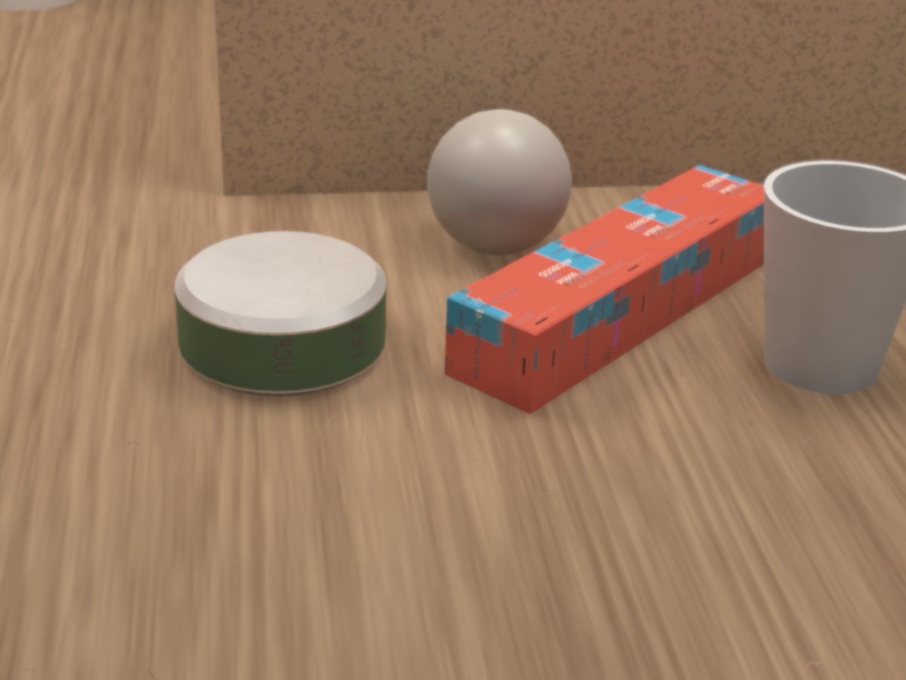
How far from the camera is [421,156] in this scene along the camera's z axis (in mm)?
761

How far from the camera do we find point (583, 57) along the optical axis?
2.449 ft

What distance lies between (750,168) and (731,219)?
0.431 ft

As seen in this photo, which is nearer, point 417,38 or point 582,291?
point 582,291

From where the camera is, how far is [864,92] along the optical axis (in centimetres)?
77.6

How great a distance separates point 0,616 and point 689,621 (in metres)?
0.218

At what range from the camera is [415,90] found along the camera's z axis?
0.743 metres

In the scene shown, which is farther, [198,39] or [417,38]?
[198,39]

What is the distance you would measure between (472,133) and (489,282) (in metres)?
0.099

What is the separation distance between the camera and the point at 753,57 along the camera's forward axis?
0.758m

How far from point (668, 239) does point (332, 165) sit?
0.635 feet

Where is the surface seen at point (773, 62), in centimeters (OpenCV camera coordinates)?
(16.1, -13.9, 76.1)

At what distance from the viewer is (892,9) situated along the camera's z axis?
0.755 metres

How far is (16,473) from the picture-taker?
0.544 meters

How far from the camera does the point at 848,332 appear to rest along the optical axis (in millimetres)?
591

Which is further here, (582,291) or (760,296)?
(760,296)

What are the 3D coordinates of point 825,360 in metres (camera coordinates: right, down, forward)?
(0.148, 0.008, 0.601)

